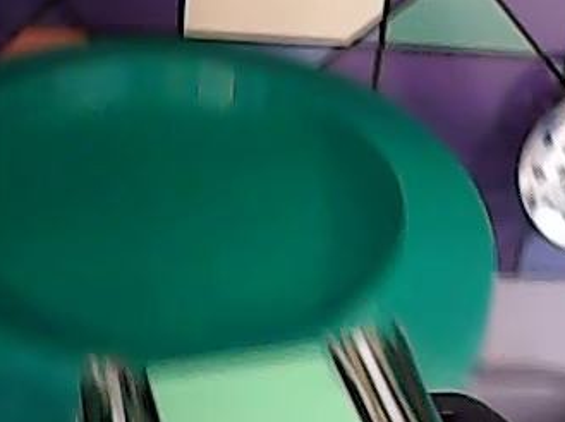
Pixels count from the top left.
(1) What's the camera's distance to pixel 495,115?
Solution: 38 cm or so.
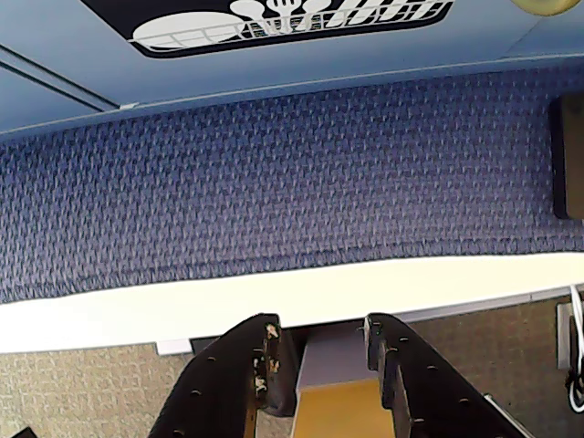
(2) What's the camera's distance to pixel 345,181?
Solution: 34 cm or so.
